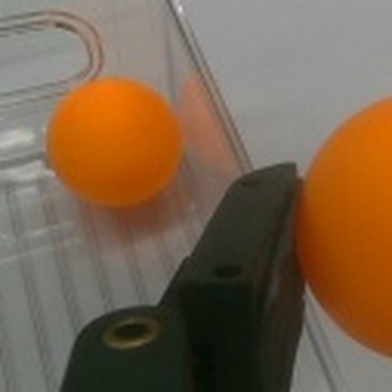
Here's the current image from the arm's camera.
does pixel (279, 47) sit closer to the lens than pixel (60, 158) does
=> No.
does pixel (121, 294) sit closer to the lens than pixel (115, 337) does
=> No.
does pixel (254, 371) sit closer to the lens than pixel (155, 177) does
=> Yes.
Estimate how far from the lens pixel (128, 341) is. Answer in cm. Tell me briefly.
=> Looks like 7.2 cm.
